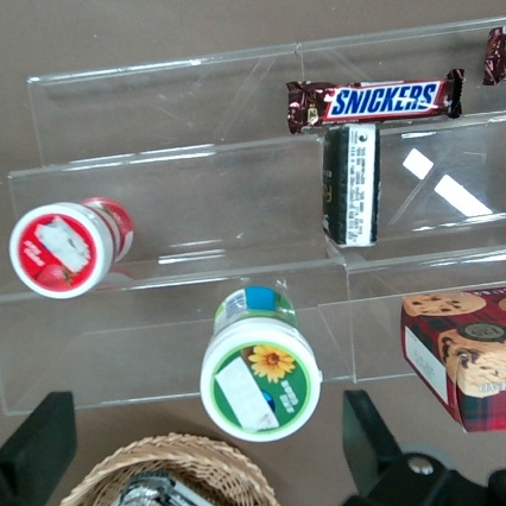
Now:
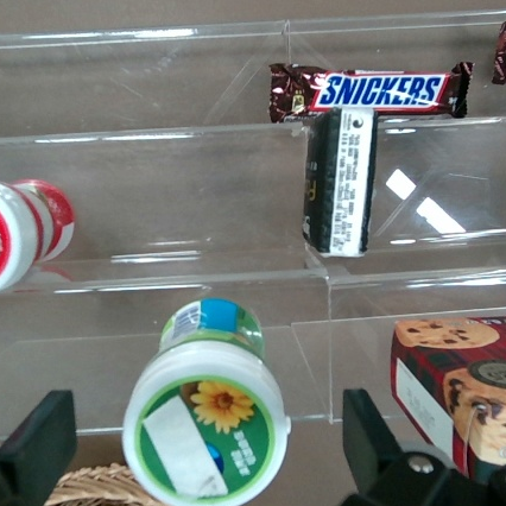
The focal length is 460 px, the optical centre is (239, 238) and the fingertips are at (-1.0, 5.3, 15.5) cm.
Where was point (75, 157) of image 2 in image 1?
[130, 176]
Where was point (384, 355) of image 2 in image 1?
[395, 325]
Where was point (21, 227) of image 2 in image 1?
[103, 239]
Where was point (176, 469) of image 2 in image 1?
[241, 410]
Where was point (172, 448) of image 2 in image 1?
[237, 395]
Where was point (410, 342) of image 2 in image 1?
[414, 312]
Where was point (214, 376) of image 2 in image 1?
[264, 342]
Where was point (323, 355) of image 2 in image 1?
[345, 328]
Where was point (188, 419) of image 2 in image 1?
[247, 374]
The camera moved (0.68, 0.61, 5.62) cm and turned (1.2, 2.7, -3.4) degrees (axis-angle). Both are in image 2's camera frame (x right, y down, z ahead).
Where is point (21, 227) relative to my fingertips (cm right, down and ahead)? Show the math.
Match in image 1: (103, 239)
Lens distortion: small
Without the rotation = (103, 239) rotated by (-1.2, -2.7, 3.4) degrees = (79, 240)
Shift in x = 79 - 21 = 58 px
Pixels from centre = 79 - 239 = -160 px
Depth = (focal length * move right - pixels from centre * move ahead) / shift = (460 * 0.68 - (-160) * 5.62) / 58 = (312.8 - (-899.2)) / 58 = 1212 / 58 = 20.9 cm
Right of the camera = (x - centre x) * depth / focal length = (21 - 239) * 20.9 / 460 = -9.9 cm
Down from the camera = (y - centre y) * depth / focal length = (227 - 238) * 20.9 / 460 = -0.5 cm
From the fingertips = (right, down, depth) - fingertips = (-9.9, -0.5, 20.9) - (-1.0, 5.3, 15.5) = (-8.9, -5.8, 5.4) cm
Between the fingers? no
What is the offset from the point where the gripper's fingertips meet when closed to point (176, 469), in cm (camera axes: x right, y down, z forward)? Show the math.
Match in image 1: (241, 410)
Lens distortion: small
Without the rotation = (241, 410) rotated by (-1.2, -2.7, 3.4) degrees = (209, 420)
Shift in y = 420 - 469 = -49 px
Pixels from centre = 420 - 238 = 182 px
Depth = (focal length * move down - pixels from centre * move ahead) / shift = (460 * 0.61 - 182 * 5.62) / (-49) = (280.6 - 1022.84) / (-49) = -742.24 / (-49) = 15.1 cm
Right of the camera = (x - centre x) * depth / focal length = (176 - 239) * 15.1 / 460 = -2.1 cm
Down from the camera = (y - centre y) * depth / focal length = (469 - 238) * 15.1 / 460 = 7.6 cm
From the fingertips = (right, down, depth) - fingertips = (-2.1, 7.6, 15.1) - (-1.0, 5.3, 15.5) = (-1.1, 2.3, -0.4) cm
Between the fingers? no
